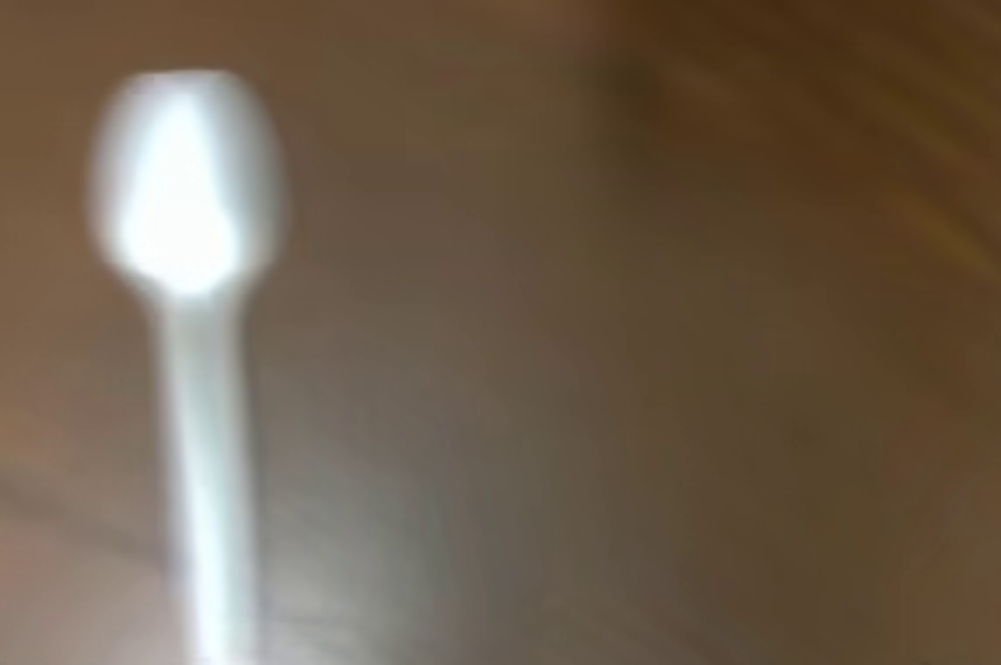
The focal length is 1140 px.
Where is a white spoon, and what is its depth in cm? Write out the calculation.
Pixel: (190, 180)
Opposite edges: (187, 71), (187, 642)
Span in the image = 642 - 71 = 571 px
Physical span: about 16.1 cm
Depth = focal length * physical span / span in the image = 1140 * 16.1 / 571 = 32.1 cm
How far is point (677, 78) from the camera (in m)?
0.307
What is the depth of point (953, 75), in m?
0.301
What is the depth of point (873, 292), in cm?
30.6
